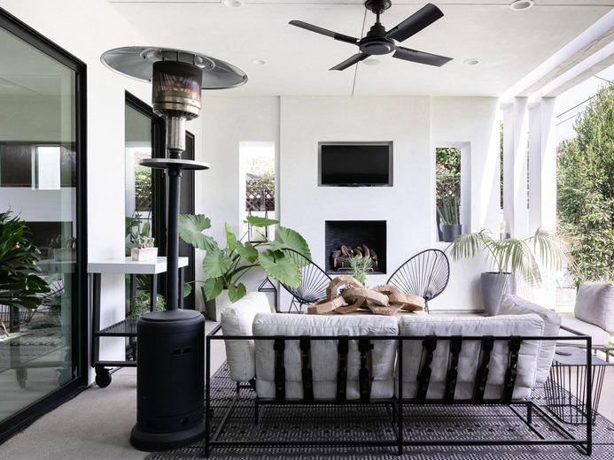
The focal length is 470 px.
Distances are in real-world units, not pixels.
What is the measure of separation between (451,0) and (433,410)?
9.61 ft

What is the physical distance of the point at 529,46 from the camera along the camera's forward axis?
449cm

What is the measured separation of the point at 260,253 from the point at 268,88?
2.09 metres

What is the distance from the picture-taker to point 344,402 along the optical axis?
234 cm

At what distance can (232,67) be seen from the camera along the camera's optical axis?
7.86ft

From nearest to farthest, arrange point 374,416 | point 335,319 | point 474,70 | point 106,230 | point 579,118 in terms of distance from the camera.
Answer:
point 335,319, point 374,416, point 106,230, point 474,70, point 579,118

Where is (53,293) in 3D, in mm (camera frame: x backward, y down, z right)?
(-2993, 402, -1609)

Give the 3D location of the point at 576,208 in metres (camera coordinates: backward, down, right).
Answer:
(-6.74, -0.31, 3.88)

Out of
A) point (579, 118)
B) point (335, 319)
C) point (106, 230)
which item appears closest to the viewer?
point (335, 319)

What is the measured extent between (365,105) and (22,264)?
5229 mm

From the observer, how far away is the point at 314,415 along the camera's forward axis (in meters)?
2.82

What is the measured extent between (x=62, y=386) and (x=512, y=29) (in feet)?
14.7

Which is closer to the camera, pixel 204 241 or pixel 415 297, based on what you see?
pixel 415 297

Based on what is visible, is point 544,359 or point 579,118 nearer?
point 544,359

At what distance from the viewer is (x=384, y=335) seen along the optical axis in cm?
225

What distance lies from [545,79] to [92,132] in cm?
480

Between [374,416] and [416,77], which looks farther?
[416,77]

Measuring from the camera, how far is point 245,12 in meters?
3.77

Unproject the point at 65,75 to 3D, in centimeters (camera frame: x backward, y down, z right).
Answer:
(-316, -104, -162)

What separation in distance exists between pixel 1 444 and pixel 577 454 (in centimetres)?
293

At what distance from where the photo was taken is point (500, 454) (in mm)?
2314

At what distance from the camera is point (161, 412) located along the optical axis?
237 cm

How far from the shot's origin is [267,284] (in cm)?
623
